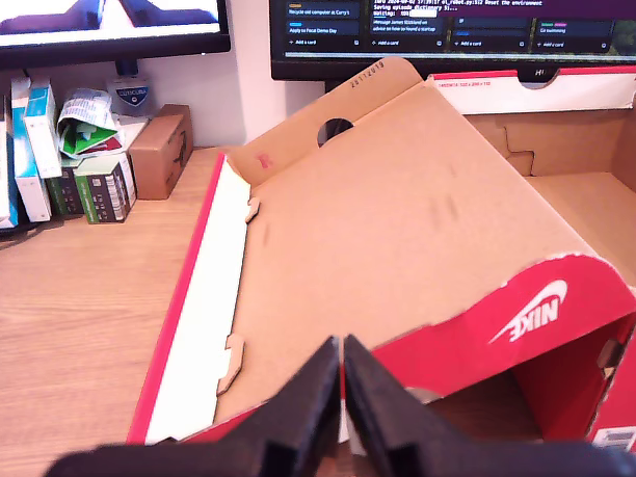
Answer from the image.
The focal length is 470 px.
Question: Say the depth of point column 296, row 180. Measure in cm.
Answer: 43.7

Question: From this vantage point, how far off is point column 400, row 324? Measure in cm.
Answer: 22.2

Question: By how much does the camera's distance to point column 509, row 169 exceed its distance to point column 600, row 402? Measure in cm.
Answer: 6.0

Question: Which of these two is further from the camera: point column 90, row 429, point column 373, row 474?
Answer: point column 90, row 429

